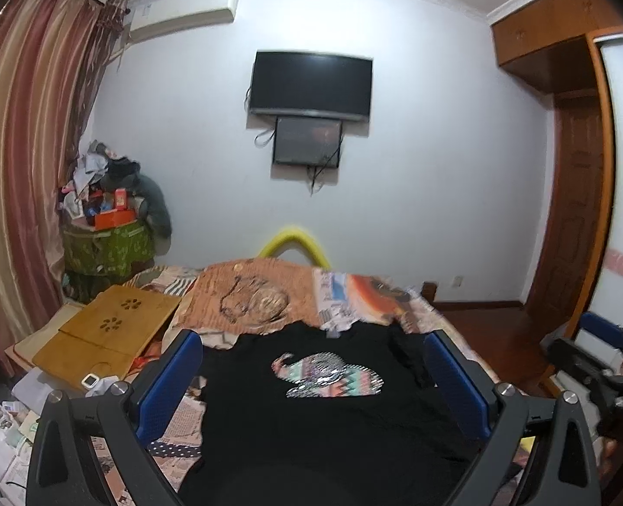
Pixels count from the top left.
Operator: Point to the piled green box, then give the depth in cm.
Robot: (108, 241), 119.5 cm
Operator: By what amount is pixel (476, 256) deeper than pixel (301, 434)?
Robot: Pixel (476, 256) sits 146.9 cm further back.
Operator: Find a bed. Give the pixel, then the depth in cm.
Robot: (268, 297), 82.1 cm
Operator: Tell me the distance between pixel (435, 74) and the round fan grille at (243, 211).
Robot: I can't answer that: there isn't a round fan grille in the photo.
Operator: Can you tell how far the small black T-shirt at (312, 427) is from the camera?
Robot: Close to 32.7 cm.
